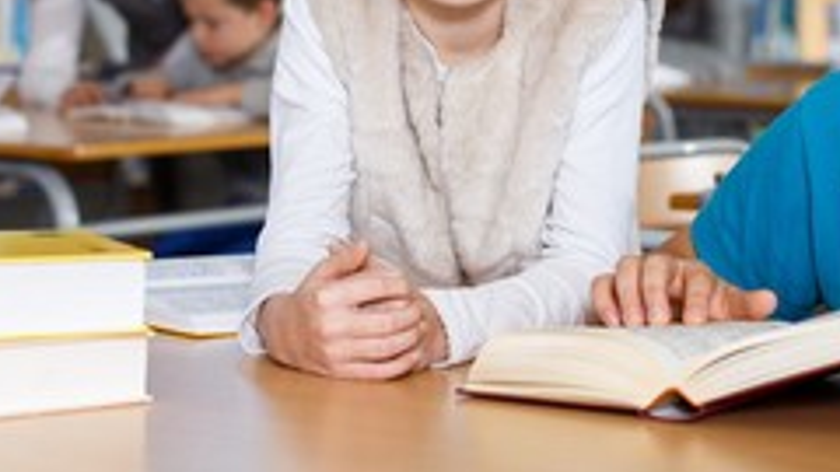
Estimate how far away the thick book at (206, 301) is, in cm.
168.8
